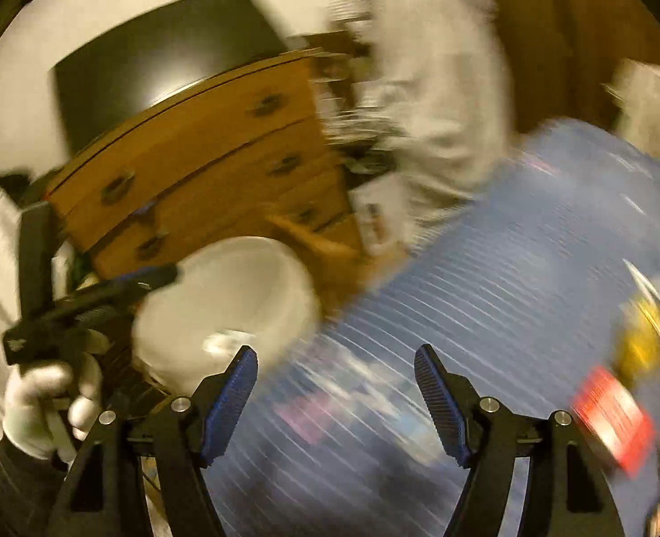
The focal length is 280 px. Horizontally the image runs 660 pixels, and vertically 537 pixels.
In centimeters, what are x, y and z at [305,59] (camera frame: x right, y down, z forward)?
(-7.1, -58.4, 60.9)

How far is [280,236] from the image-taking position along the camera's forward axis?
45.5cm

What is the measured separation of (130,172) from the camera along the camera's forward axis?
0.484 m

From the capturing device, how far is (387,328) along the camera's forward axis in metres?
0.256

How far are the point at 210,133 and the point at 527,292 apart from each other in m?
0.695

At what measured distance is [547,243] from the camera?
27.9 cm

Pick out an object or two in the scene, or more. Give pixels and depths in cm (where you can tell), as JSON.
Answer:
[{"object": "bin", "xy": [232, 303], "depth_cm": 45.2}, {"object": "cover", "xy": [493, 307], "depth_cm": 24.2}, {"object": "red wrapper", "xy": [614, 419]}]

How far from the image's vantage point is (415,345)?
0.235 metres

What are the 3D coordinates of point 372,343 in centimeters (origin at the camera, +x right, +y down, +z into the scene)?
(3.9, 6.9, 24.6)

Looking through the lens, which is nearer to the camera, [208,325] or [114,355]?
[208,325]

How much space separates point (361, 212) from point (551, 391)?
85.2cm

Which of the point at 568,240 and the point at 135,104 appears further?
the point at 135,104

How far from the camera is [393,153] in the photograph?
0.909m

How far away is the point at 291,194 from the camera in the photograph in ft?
2.588

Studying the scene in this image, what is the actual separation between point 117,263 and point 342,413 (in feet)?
2.186

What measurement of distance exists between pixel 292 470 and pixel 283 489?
0.059 feet

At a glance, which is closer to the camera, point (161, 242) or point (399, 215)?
point (161, 242)

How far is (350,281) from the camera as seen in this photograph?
1.054 feet
